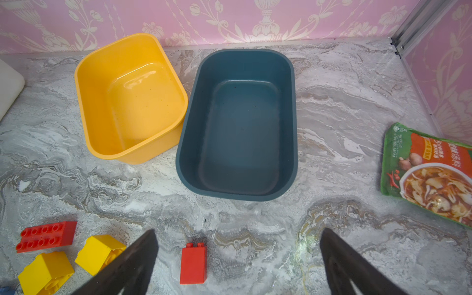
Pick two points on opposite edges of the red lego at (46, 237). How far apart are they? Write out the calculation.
Actual span ≈ 3.1 cm
Opposite edges: (44, 225), (48, 247)
Apparent span = √((48 − 44)² + (247 − 225)²) = 22 px
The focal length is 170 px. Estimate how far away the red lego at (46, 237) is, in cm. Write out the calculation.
Depth = focal length × actual span / apparent span = 170 × 3.1 / 22 = 24.0 cm
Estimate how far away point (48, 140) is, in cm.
33.0
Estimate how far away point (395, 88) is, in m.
0.321
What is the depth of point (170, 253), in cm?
24.1
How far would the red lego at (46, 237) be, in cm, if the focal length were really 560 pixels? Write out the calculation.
Depth = focal length × actual span / apparent span = 560 × 3.1 / 22 = 78.9 cm
